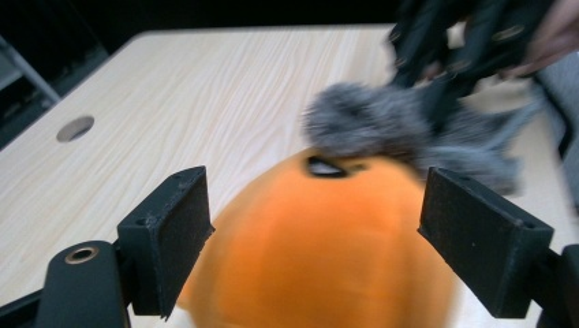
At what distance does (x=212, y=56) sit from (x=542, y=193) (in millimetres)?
422

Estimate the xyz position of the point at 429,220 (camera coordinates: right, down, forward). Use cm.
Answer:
(4.5, 1.8, 9.4)

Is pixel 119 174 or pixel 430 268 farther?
pixel 119 174

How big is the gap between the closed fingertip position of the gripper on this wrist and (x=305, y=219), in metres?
0.028

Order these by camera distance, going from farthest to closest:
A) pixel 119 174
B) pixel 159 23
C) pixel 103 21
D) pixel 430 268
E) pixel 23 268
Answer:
pixel 103 21 > pixel 159 23 > pixel 119 174 > pixel 23 268 > pixel 430 268

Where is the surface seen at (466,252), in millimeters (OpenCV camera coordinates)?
(47, 23, 77)

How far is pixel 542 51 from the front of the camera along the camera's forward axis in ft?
0.546

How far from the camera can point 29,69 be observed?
1.651 meters

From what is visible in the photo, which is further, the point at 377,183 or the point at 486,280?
the point at 377,183

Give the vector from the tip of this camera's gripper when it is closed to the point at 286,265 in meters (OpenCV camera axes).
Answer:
(-0.012, 0.038, 0.016)

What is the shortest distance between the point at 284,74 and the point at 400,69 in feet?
0.733

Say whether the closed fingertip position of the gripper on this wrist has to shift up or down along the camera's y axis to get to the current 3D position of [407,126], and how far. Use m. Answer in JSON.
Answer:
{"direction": "up", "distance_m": 0.024}

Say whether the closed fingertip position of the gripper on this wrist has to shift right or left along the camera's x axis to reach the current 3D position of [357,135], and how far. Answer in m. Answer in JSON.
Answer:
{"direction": "right", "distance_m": 0.022}

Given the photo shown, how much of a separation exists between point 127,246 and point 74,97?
0.495m

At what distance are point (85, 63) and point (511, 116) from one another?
8.245 ft

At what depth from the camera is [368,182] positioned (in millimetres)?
130

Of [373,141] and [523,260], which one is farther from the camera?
[373,141]

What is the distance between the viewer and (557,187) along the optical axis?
0.219 m

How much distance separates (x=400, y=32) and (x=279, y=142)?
154 mm

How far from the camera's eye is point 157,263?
0.213 feet

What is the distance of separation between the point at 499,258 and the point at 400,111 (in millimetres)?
89

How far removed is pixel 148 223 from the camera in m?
0.064

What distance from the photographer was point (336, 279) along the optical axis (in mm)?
124

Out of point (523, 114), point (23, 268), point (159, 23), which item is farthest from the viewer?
point (159, 23)

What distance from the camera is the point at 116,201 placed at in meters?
0.291

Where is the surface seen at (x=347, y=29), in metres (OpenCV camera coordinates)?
(0.086, -0.194, 0.427)

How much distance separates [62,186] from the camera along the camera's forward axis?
320 millimetres
